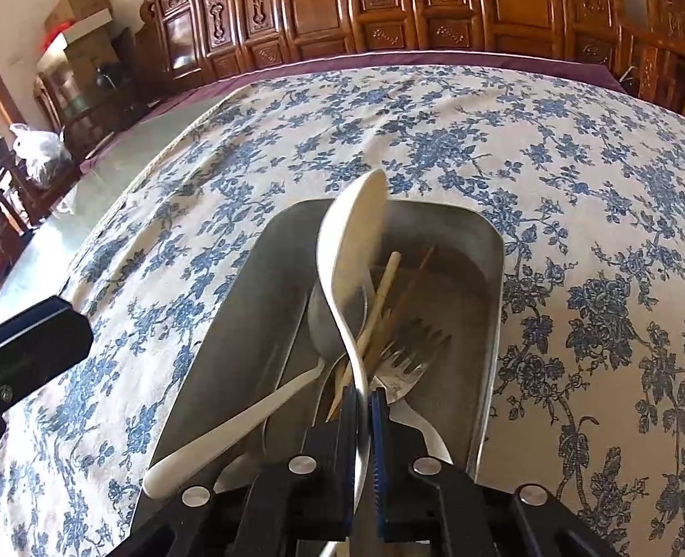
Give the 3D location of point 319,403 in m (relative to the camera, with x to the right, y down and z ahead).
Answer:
(-0.012, 0.064, 0.167)

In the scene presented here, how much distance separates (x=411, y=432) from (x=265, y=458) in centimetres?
9.8

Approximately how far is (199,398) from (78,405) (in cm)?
17.8

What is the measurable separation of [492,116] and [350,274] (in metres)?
0.303

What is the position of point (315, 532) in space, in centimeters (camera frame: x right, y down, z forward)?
(-0.7, 5.6, 6.0)

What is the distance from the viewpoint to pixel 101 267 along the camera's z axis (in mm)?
314

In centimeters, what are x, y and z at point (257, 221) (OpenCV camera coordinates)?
(-7.2, -4.9, 28.1)

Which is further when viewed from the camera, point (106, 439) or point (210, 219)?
point (210, 219)

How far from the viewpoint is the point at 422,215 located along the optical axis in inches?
6.81

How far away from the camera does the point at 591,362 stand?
145 mm

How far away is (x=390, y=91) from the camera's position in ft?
1.344

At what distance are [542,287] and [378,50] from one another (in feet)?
3.822

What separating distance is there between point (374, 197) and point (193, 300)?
167 mm

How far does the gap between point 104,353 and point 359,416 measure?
246 millimetres

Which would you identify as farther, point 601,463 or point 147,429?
point 147,429

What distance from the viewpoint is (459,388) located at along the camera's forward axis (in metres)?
0.156

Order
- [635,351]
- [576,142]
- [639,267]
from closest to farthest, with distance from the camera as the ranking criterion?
1. [635,351]
2. [639,267]
3. [576,142]

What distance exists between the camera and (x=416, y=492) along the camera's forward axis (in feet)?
0.222

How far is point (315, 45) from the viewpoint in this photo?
1.069 m

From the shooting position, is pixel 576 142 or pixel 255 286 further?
pixel 576 142

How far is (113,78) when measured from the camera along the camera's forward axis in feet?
3.885

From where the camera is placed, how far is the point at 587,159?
0.824 ft

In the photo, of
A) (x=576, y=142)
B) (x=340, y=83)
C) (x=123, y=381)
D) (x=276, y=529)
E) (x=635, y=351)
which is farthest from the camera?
(x=340, y=83)
